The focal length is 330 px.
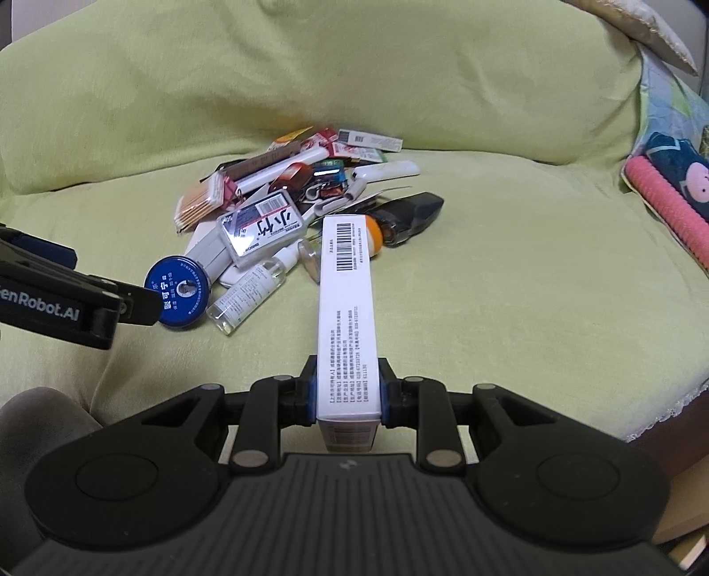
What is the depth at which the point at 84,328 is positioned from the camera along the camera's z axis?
0.093 m

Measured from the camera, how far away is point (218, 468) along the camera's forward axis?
0.052 m

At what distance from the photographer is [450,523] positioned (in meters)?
0.039

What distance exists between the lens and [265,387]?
0.095 metres

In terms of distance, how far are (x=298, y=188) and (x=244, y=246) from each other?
12.5 centimetres

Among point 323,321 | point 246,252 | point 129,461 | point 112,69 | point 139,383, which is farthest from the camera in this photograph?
point 112,69

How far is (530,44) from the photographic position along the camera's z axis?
1.544ft

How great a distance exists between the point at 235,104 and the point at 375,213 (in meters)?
0.415

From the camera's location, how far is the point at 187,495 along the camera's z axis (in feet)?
0.136

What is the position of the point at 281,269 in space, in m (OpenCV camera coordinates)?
(-0.068, -0.017, 0.326)

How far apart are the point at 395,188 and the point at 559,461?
1.499 feet

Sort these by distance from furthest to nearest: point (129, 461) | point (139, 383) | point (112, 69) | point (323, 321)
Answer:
1. point (112, 69)
2. point (139, 383)
3. point (323, 321)
4. point (129, 461)

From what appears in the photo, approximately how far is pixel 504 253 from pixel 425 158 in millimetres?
298

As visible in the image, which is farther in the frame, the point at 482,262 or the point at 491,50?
the point at 491,50

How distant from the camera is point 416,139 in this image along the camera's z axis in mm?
617

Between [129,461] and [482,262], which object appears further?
[482,262]

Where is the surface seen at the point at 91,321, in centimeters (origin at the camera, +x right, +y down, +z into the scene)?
(-9.7, 1.3, 9.6)

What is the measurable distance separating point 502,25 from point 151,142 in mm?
747

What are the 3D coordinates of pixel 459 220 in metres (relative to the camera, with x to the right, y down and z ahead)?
(0.144, -0.086, 0.411)

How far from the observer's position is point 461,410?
3.61 inches

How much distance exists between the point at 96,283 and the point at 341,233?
12.0 cm

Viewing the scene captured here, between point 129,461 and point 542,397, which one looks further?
point 542,397

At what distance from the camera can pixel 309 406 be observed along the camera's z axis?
10.2 centimetres
